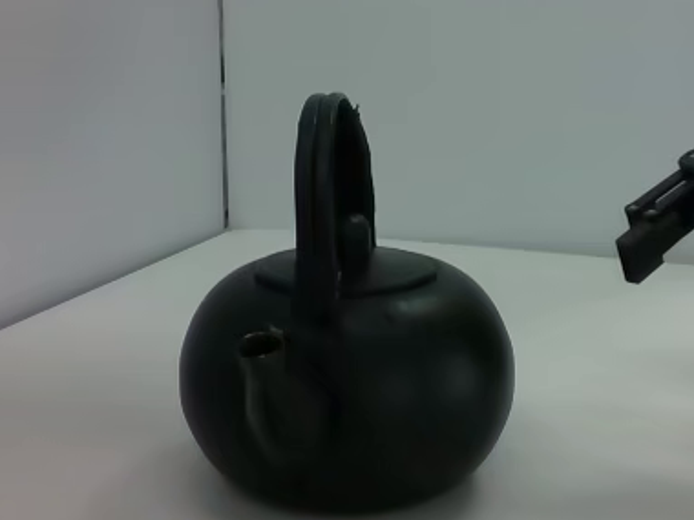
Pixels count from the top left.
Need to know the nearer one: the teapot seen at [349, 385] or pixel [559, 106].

the teapot seen at [349, 385]

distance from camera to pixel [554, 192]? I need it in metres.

0.823 m

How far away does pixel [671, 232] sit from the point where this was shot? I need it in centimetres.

41.5 cm

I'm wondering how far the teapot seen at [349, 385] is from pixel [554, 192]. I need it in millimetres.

465 mm

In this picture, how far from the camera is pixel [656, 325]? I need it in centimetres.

65.3 cm

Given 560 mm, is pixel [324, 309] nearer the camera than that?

yep

